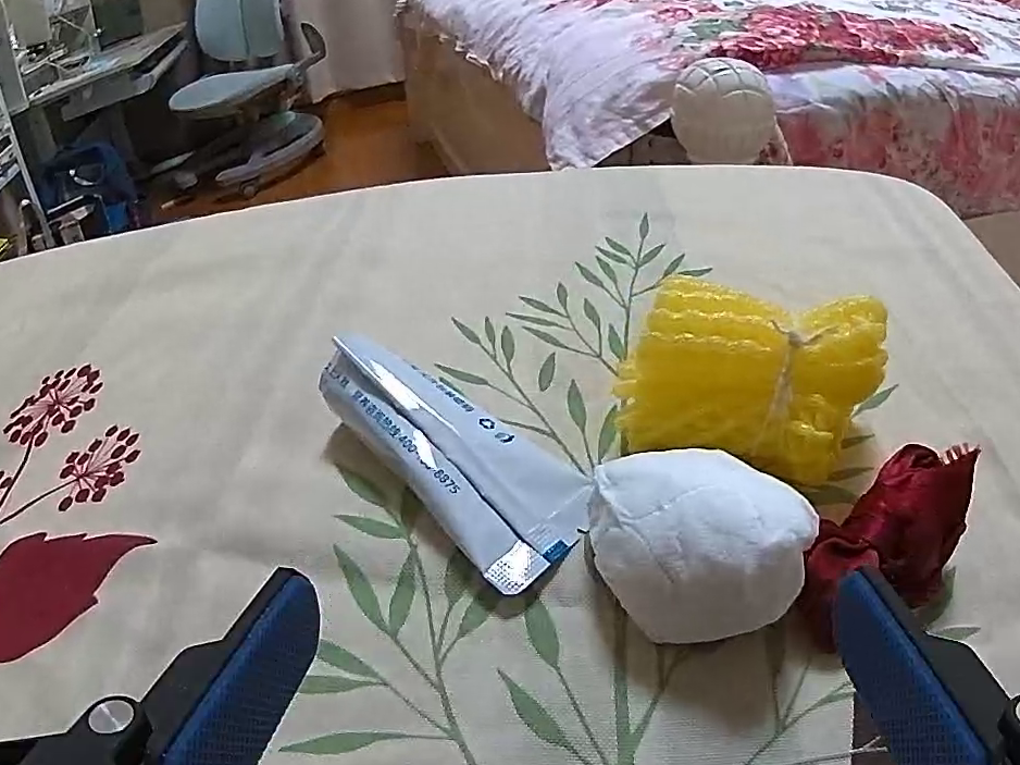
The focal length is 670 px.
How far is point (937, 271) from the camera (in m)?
0.276
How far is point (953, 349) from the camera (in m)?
0.232
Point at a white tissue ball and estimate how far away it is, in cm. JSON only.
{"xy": [698, 543], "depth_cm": 13.3}
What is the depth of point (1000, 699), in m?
0.071
